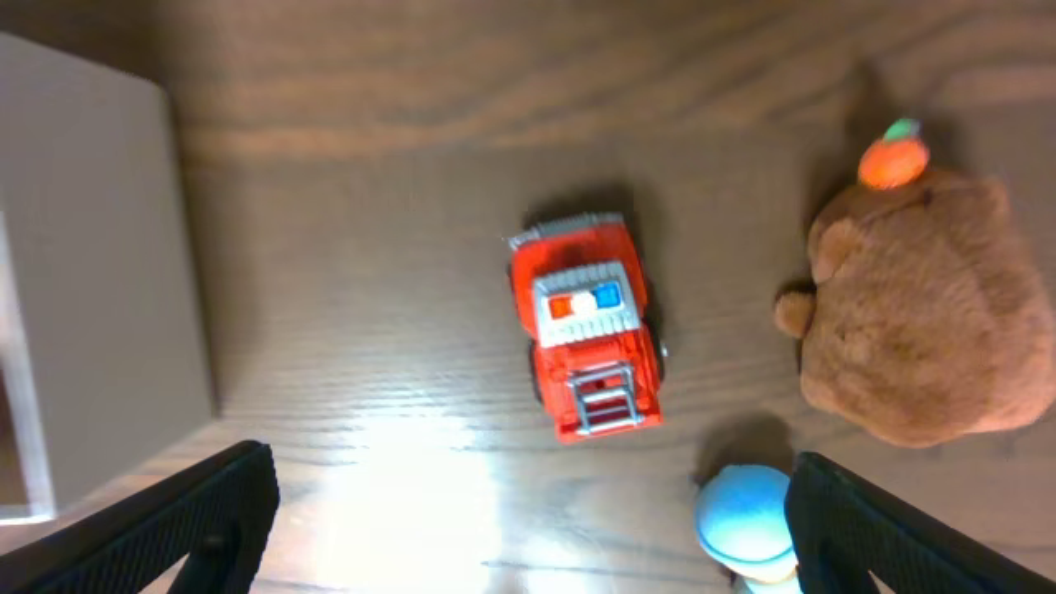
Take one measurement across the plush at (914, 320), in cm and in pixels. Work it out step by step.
Physical span ≈ 10.4 cm
Edges: (882, 186), (943, 441)
Apparent span = √((943 - 882)² + (441 - 186)²) = 262 px
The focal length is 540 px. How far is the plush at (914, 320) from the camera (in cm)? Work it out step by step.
Distance = focal length × physical span / apparent span = 540 × 10.4 / 262 = 21.4 cm
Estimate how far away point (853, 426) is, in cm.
27.5
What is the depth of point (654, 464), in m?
0.29
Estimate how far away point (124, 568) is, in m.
0.06
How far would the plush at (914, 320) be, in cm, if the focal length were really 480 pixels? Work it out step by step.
Distance = focal length × physical span / apparent span = 480 × 10.4 / 262 = 19.1 cm
